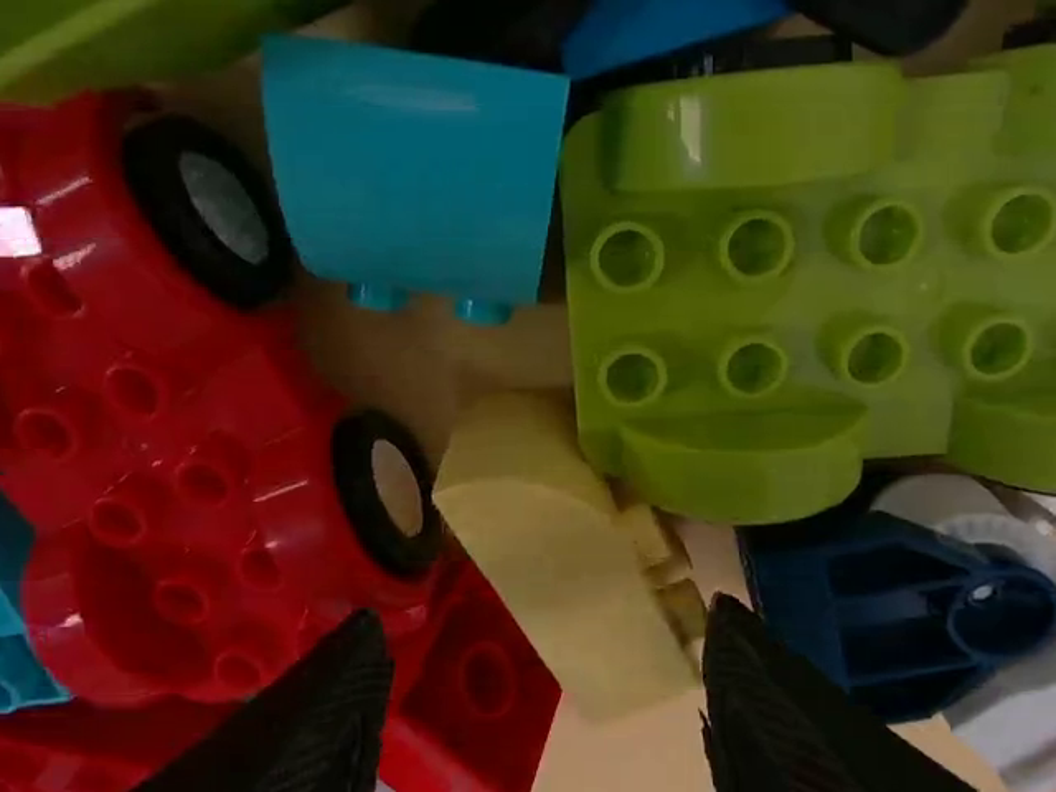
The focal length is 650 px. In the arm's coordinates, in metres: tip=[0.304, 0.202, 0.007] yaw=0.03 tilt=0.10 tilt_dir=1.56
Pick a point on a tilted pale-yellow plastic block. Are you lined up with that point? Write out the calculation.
Tilted pale-yellow plastic block: at (561, 578)
Where the gripper would land: (545, 636)
Gap right in the picture ≈ 0.002 m
Gap up in the picture ≈ 0.011 m
Picture right, in the arm's axes = (cos(yaw), sin(yaw)) = (cos(0.03), sin(0.03)) = (1.000, 0.030)
Picture up, in the arm's axes = (-sin(yaw), cos(yaw)) = (-0.030, 1.000)
Move = gap right · picture right + gap up · picture up = 0.002 · (1.000, 0.030) + 0.011 · (-0.030, 1.000) = (0.002, 0.011) m
Target = tip + move = (0.304, 0.202) + (0.002, 0.011) = (0.306, 0.213) m
Distance to move = √(0.002² + 0.011²) = 0.011 m
Lined up (within 0.02 m)? 0.011 < 0.02, so yes
